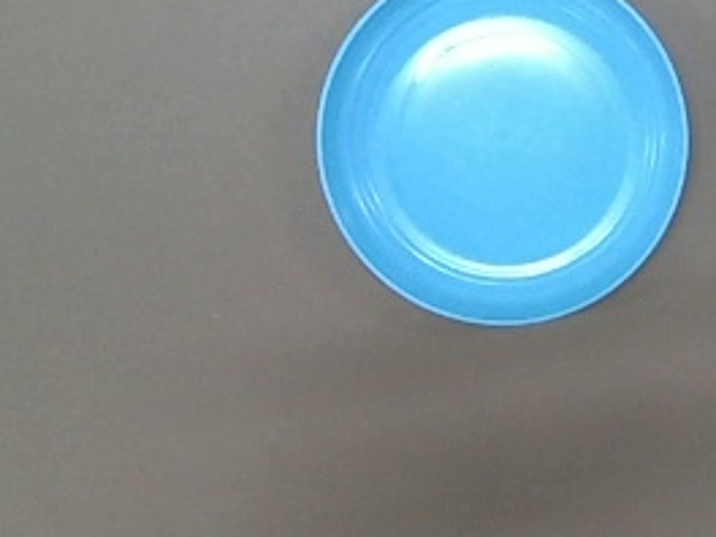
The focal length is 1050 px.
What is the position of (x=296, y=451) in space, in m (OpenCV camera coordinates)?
(-0.032, 0.104, 0.627)

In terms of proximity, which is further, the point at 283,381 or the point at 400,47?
the point at 283,381

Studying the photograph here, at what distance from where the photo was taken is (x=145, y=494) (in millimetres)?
649

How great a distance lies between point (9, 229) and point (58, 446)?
12.8 centimetres

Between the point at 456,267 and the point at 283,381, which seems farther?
the point at 283,381

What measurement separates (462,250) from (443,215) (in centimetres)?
2.2

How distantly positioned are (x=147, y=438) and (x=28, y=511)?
0.09 m

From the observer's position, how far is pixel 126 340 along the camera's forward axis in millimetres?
633

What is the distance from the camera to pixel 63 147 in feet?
2.03

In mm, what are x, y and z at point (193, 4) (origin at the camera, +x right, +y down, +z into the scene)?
(-87, -145, 590)

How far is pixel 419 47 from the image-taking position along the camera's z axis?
56.3 cm

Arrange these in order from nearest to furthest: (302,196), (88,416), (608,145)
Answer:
1. (608,145)
2. (302,196)
3. (88,416)

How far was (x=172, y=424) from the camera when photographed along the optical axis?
63.7 cm

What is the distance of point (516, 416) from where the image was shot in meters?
0.60

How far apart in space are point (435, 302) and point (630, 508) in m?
0.17

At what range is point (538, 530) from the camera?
611 millimetres

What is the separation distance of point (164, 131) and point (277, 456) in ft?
0.64

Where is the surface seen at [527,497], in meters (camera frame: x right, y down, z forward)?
(0.099, 0.132, 0.609)

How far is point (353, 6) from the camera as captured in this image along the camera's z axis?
57.4 centimetres

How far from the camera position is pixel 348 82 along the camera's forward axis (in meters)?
0.57

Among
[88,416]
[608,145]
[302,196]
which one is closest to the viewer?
[608,145]

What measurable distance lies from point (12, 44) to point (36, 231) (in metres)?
0.10
